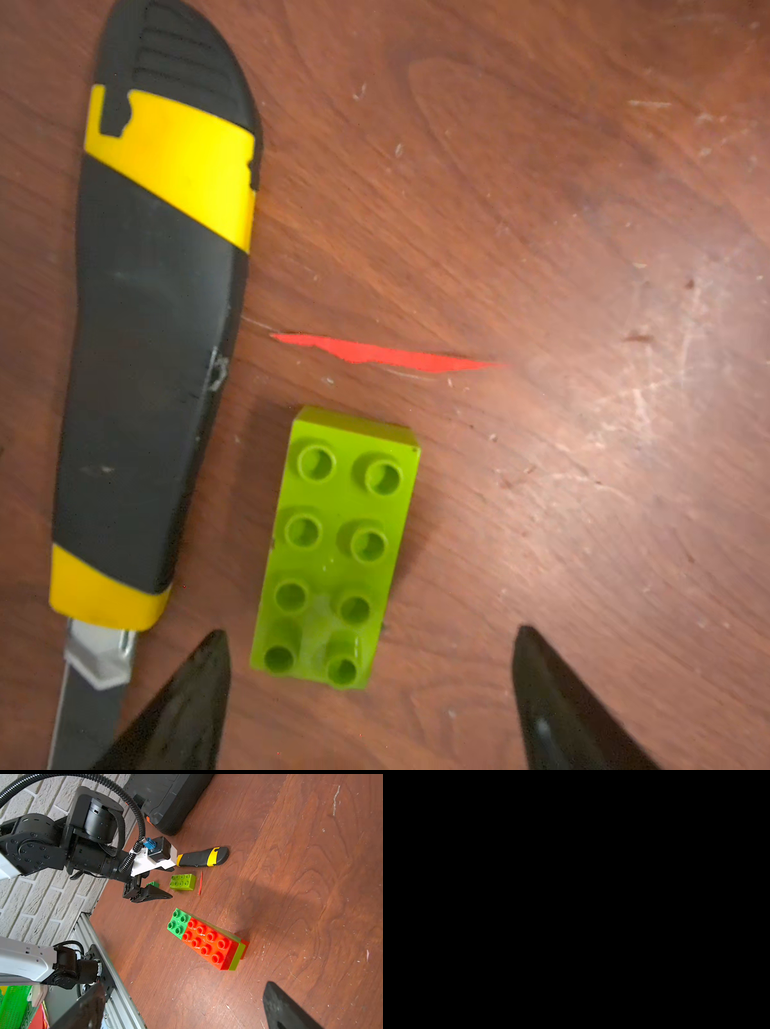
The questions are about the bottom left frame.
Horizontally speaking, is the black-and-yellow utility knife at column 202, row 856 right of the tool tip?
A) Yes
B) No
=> A
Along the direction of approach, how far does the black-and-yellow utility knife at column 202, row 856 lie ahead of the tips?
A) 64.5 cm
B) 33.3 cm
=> B
